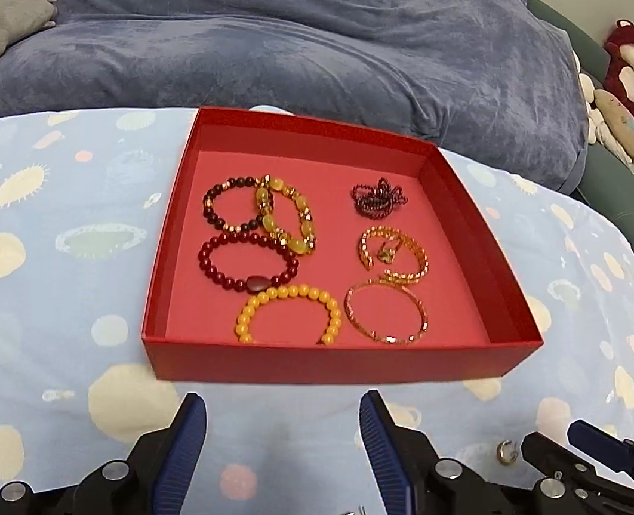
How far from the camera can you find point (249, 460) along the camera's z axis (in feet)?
0.541

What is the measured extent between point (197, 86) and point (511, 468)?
83.0 centimetres

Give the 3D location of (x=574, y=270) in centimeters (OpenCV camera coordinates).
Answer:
(32.1, 0.5, 37.6)

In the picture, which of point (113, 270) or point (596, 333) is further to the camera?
point (596, 333)

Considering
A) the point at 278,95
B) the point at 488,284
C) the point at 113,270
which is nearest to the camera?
the point at 113,270

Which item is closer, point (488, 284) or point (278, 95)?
point (488, 284)

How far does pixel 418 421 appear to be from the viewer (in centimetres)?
20.2

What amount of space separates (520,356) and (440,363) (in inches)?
2.59

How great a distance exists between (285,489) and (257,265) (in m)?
0.150

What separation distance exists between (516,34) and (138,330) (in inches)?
57.98

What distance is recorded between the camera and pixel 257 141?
1.113 feet

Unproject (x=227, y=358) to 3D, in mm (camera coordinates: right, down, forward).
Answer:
(-42, 48, 166)

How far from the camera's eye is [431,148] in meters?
0.365

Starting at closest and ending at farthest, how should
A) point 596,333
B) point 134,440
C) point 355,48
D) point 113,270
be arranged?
point 134,440 < point 113,270 < point 596,333 < point 355,48

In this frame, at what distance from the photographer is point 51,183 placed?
266 mm

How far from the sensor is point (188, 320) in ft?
0.695

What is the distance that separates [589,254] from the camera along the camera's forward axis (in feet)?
1.381

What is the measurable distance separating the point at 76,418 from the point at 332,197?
10.47 inches

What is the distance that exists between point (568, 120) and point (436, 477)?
1383 mm

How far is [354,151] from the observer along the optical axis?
1.184 feet

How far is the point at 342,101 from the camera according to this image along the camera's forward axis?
79.7cm

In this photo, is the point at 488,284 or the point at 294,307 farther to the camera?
the point at 488,284

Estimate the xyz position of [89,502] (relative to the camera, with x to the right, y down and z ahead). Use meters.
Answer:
(-0.047, 0.050, 0.053)
